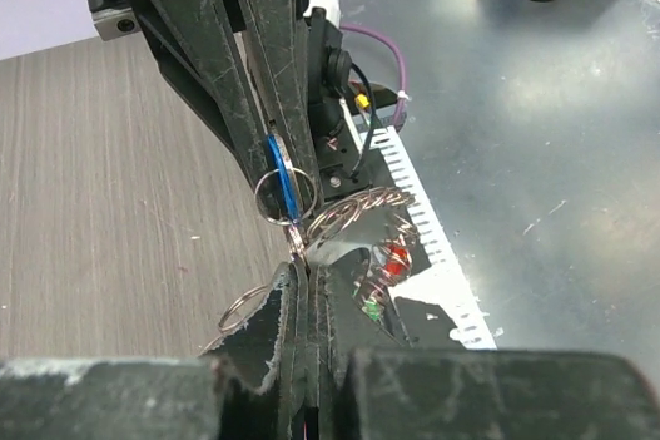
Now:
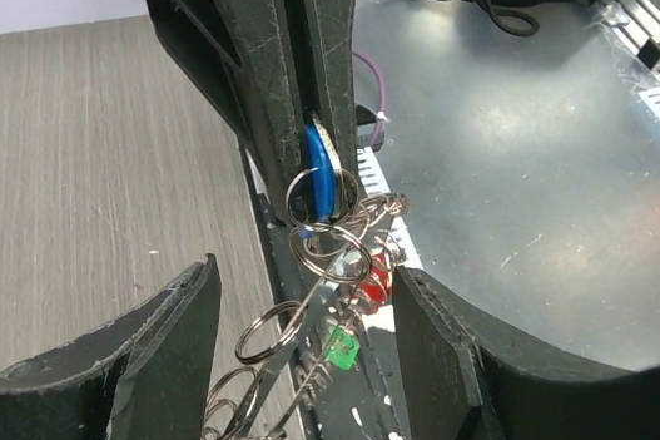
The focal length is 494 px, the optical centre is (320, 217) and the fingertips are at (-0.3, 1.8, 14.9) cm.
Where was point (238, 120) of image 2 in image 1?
[225, 133]
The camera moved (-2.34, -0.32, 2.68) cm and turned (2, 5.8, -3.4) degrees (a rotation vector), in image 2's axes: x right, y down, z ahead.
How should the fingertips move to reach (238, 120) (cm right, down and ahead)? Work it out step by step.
Match in image 1: (225, 133)
Lens distortion: small
Corrected for the turn = (225, 133) rotated by (-2, -5.8, 3.4) degrees = (177, 142)
Parallax in x = 177 - 238 = -61 px
Pixels from centre = 177 - 320 = -143 px
Depth = (focal length * move right - pixels from centre * move ahead) / parallax = (494 * (-2.34) - (-143) * 2.68) / (-61) = (-1155.96 - (-383.24)) / (-61) = -772.72 / (-61) = 12.7 cm
Right of the camera = (x - centre x) * depth / focal length = (238 - 320) * 12.7 / 494 = -2.1 cm
Down from the camera = (y - centre y) * depth / focal length = (120 - 217) * 12.7 / 494 = -2.5 cm
Offset = (right, down, depth) - fingertips = (-2.1, -2.5, 12.7) - (-0.3, 1.8, 14.9) = (-1.8, -4.3, -2.2) cm
Between the fingers? no
